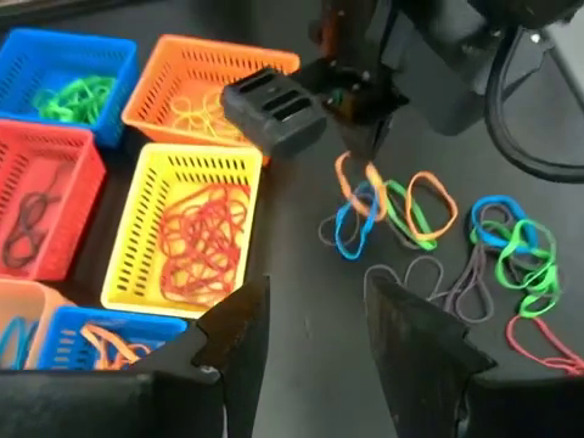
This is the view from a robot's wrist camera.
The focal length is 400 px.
For the spot at (343, 419) and the spot at (382, 128), which is farther from the camera? -> spot at (343, 419)
Any idea how far the spot at (417, 239) is from the spot at (234, 364) (cm)? -> 32.5
Please estimate how far the spot at (455, 79) lies from the spot at (382, 211). Use cm. -> 20.4
depth of the spot at (417, 239)
Use cm. -> 36.3
The spot at (234, 364) is how far from the camera (cm)? -> 6.2
Estimate the distance that separates the spot at (371, 302) and the spot at (382, 128). Use cm. -> 18.8
Need to know if the spot at (371, 302) is further from the camera than the spot at (455, 79). -> no
the depth at the spot at (382, 211) (cm)? -> 37.8
